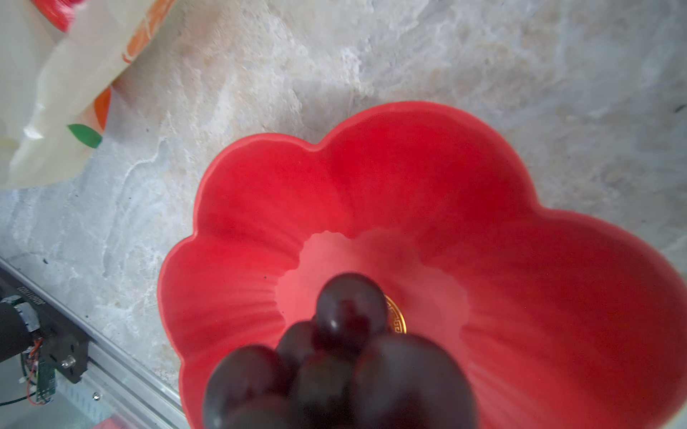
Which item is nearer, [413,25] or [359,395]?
[359,395]

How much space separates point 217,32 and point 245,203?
11.8 cm

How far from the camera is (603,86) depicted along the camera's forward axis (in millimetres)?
111

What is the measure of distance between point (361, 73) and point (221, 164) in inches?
3.69

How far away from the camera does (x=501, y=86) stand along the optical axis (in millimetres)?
123

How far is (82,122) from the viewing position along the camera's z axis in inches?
6.60

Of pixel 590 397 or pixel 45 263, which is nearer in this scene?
pixel 590 397

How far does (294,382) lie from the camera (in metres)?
0.074

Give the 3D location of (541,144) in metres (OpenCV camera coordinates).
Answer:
(0.110, -0.034, 0.122)

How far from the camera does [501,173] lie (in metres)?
0.091

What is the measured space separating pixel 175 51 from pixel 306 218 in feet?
0.509

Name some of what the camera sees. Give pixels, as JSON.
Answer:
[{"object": "grapes", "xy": [349, 353]}]

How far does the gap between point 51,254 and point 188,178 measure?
23.6 centimetres

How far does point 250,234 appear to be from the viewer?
155mm

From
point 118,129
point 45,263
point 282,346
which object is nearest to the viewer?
point 282,346

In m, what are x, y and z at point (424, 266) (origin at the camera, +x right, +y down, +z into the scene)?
(0.061, 0.030, 0.148)

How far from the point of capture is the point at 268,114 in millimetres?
165

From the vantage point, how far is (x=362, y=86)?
14.3cm
